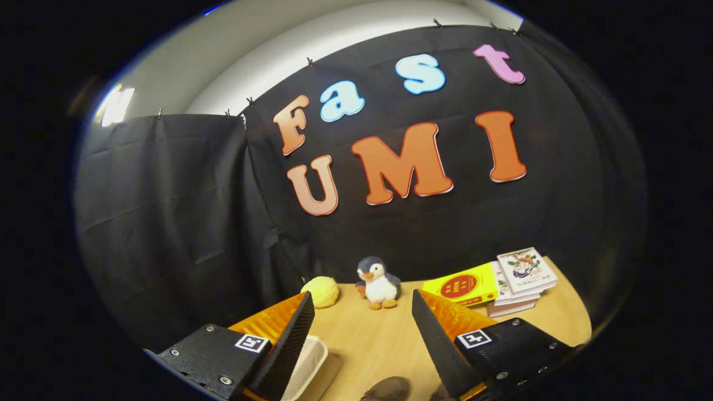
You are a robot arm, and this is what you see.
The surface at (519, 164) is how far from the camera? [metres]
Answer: 0.541
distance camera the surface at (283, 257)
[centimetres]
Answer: 118.1
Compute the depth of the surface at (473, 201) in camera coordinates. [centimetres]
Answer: 65.4
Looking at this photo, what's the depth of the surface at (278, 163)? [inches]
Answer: 44.0
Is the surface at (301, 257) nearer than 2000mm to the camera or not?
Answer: Yes.
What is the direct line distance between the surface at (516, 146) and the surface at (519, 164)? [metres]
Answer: 0.082
